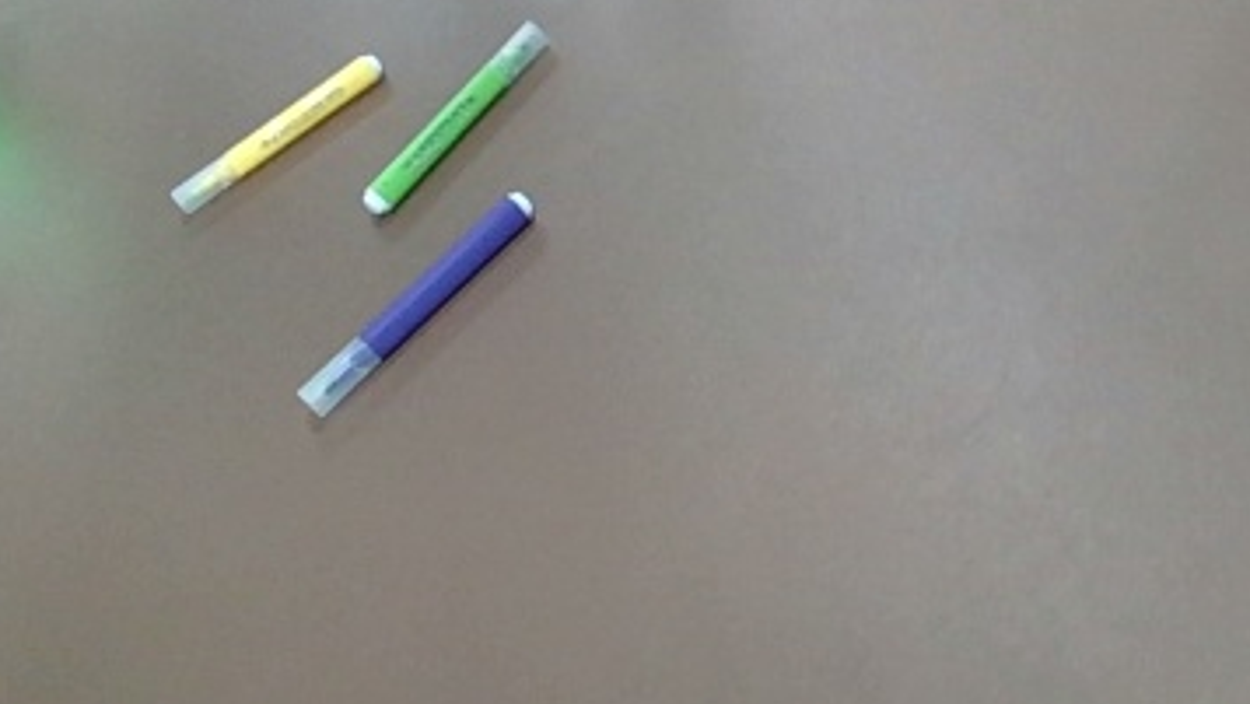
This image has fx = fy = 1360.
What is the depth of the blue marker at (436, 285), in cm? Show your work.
True span ≈ 13.0 cm
Edges: (308, 407), (527, 200)
Span in pixels = √((527 − 308)² + (407 − 200)²) = 301 px
Distance = focal length × true span ÷ span in pixels = 1360 × 13.0 ÷ 301 = 58.7 cm
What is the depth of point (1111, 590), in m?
0.401
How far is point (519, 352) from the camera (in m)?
0.561
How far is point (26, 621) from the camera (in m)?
0.556
